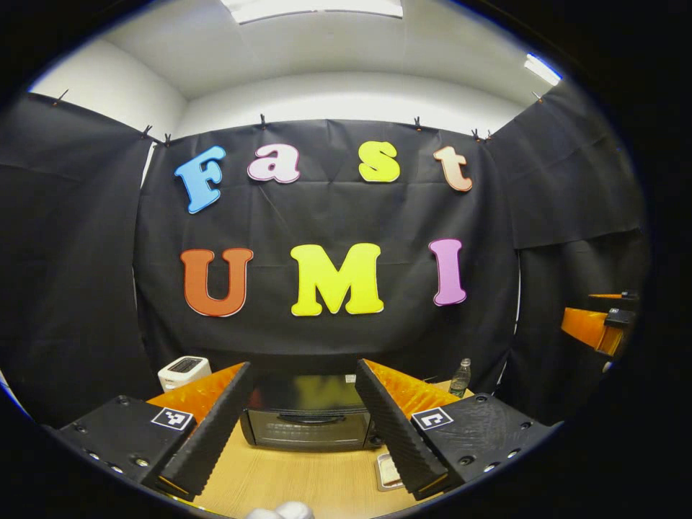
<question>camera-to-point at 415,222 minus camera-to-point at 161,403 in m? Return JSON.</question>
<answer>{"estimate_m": 0.816}</answer>
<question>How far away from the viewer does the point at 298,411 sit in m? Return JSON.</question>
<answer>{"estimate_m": 0.358}</answer>
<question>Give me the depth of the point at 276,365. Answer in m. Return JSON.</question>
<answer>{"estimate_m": 0.715}</answer>
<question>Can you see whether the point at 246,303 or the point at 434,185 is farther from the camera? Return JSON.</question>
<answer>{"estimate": "point at 434,185"}</answer>
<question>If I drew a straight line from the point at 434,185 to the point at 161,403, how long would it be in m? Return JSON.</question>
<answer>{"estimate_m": 1.067}</answer>
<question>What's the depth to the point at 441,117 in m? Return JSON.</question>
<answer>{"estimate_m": 1.014}</answer>
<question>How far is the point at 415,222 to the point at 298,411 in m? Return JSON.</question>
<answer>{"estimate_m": 0.813}</answer>
